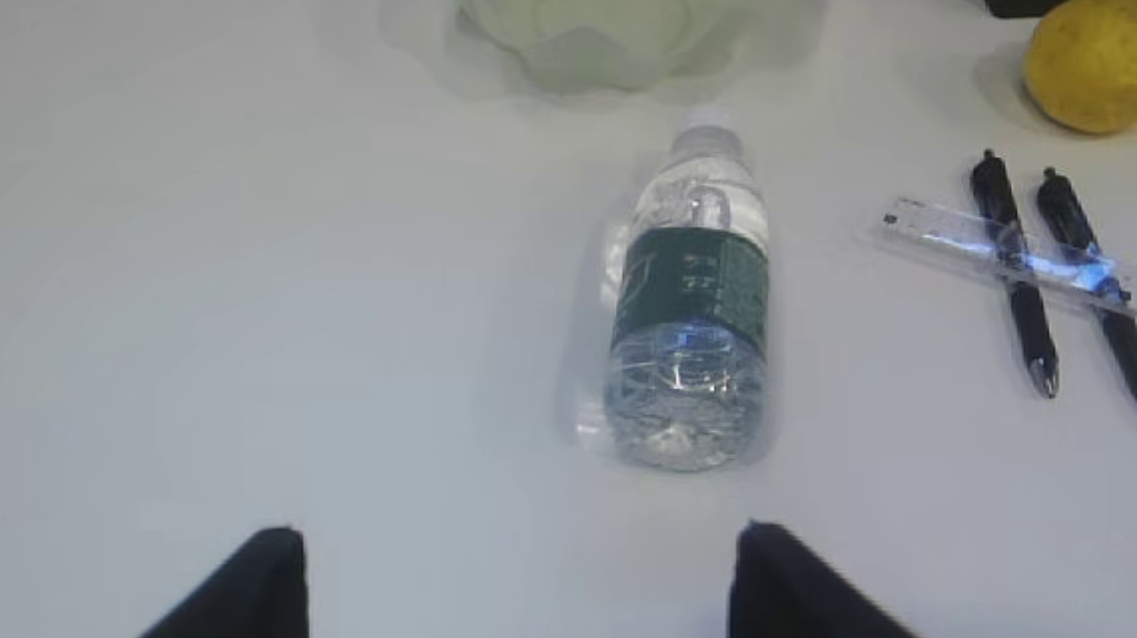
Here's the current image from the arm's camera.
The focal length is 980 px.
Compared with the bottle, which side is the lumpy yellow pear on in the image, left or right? right
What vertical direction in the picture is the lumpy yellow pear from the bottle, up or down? up
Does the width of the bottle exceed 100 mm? no
